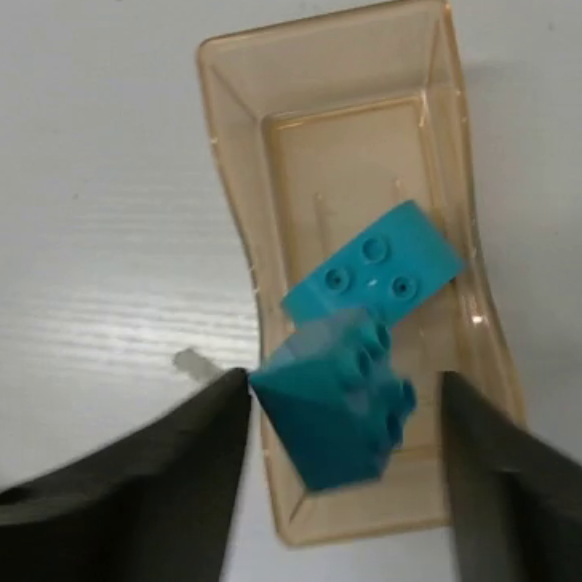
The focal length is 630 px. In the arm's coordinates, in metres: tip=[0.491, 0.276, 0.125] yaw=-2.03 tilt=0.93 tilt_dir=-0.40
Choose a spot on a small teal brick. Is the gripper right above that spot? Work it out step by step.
Small teal brick: at (397, 261)
Where the gripper would land: (343, 384)
Error right in the picture ≈ 0.010 m
Error up in the picture ≈ 0.037 m
Picture right, in the arm's axes = (cos(yaw), sin(yaw)) = (cos(-2.03), sin(-2.03)) = (-0.443, -0.896)
Picture up, in the arm's axes = (-sin(yaw), cos(yaw)) = (0.896, -0.443)
Move = error right · picture right + error up · picture up = 0.010 · (-0.443, -0.896) + 0.037 · (0.896, -0.443) = (0.029, -0.025) m
Target = tip + move = (0.491, 0.276) + (0.029, -0.025) = (0.520, 0.251) m
Length of the move = √(0.029² + (-0.025)²) = 0.038 m
Lined up (within 0.02 m)? 0.038 ≥ 0.02, so no
